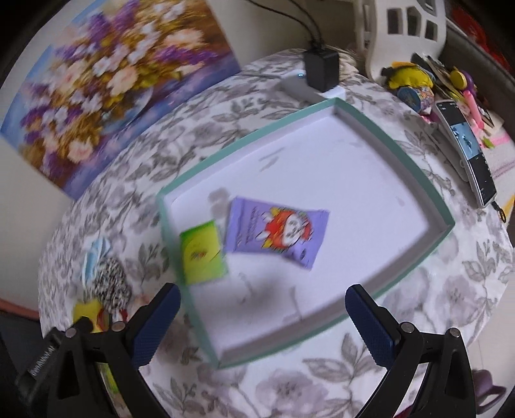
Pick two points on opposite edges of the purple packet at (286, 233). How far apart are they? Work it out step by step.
True size ≈ 10.2 cm
Edge pixels: (228, 222), (322, 240)
Apparent size = √((322 - 228)² + (240 - 222)²) = 96 px
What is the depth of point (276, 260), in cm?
20.4
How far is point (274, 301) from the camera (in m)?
0.190
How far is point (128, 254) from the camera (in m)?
0.264
